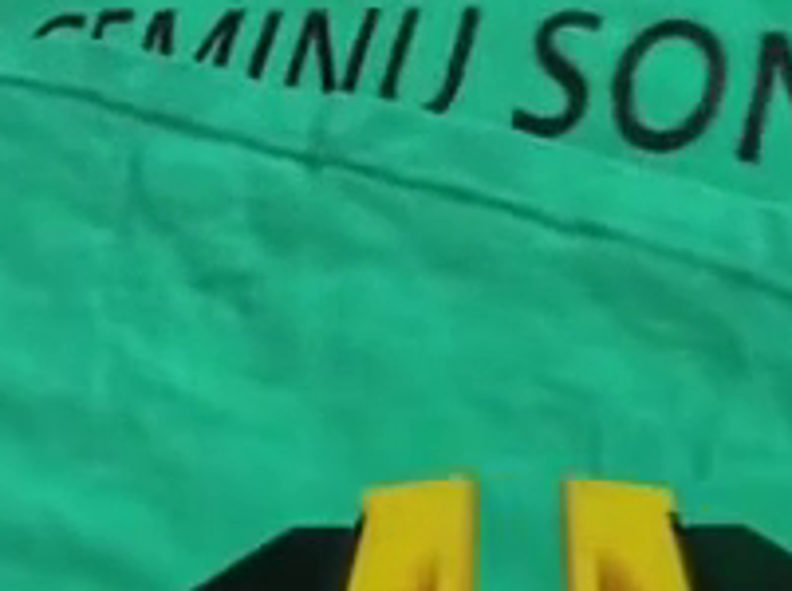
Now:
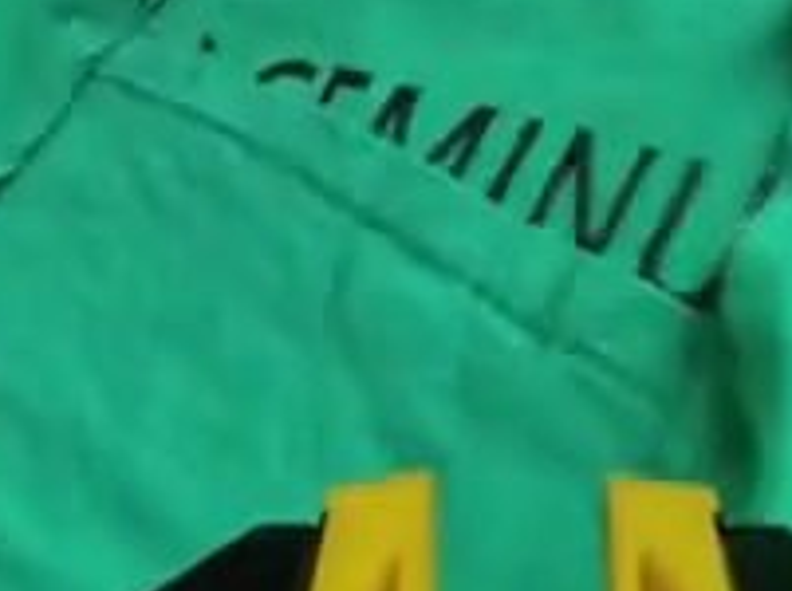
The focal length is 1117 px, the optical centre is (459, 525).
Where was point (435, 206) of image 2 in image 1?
[205, 92]
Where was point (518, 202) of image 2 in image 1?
[273, 73]
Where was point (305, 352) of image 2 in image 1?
[117, 231]
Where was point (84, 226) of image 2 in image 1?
out of view
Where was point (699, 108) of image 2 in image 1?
out of view
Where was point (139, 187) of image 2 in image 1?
out of view
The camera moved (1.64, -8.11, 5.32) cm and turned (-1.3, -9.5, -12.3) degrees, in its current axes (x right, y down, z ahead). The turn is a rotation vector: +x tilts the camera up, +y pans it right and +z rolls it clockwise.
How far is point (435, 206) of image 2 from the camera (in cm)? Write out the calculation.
Match in image 1: (205, 92)
Lens distortion: too large to triangulate
Depth by eye ≈ 35.5 cm
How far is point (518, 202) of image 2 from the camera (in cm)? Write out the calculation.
Match in image 1: (273, 73)
Lens distortion: too large to triangulate
Depth by eye ≈ 34.4 cm
